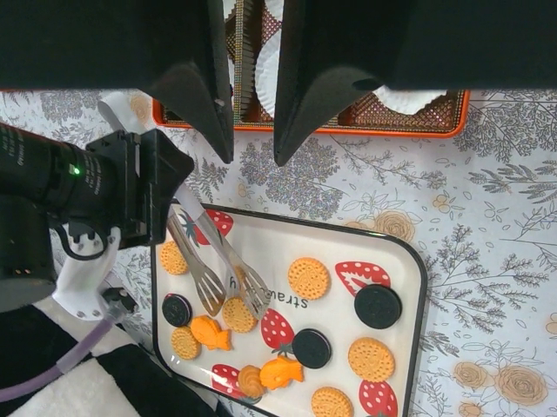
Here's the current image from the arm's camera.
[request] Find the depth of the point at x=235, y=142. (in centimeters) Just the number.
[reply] 45
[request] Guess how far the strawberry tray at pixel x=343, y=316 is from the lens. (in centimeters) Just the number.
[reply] 43
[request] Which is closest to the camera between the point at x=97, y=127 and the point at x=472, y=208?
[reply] point at x=472, y=208
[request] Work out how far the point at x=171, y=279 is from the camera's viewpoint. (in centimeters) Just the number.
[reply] 53
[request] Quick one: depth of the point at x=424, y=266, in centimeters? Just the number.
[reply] 37
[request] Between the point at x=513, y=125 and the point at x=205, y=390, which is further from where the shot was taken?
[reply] point at x=205, y=390
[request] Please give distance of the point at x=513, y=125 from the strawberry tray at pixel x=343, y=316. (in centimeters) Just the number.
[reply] 25
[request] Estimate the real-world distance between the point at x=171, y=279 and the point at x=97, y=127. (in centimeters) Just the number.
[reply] 26
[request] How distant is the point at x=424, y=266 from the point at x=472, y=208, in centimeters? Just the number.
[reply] 7
